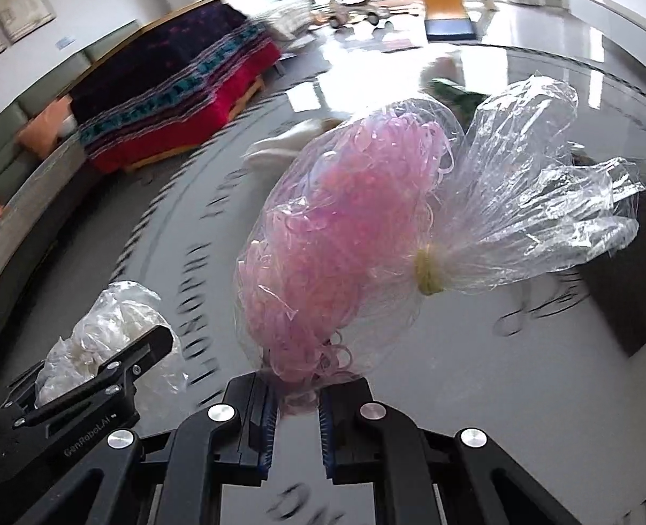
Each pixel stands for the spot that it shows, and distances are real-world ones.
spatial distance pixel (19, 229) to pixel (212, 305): 149.4 cm
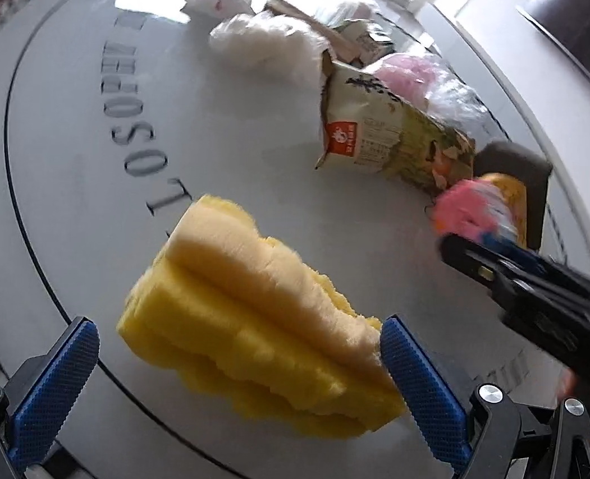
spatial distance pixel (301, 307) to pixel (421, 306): 12.9 cm
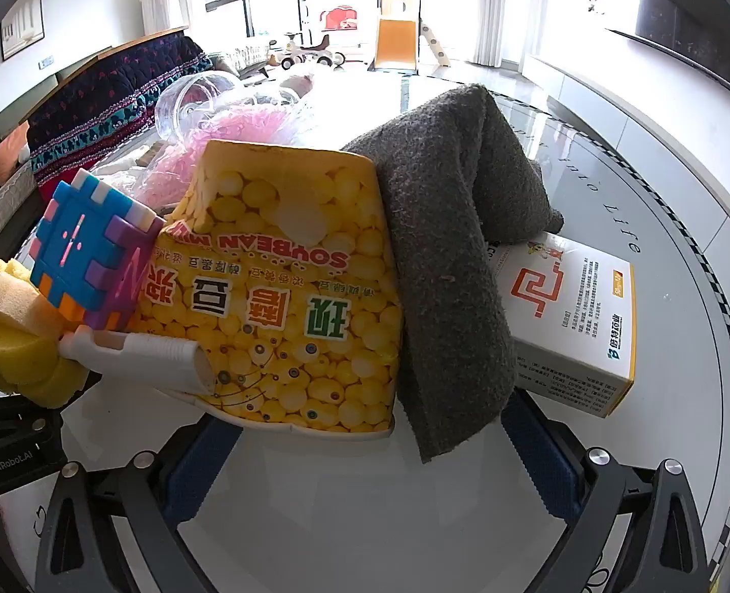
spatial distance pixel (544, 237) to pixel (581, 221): 11.0 cm
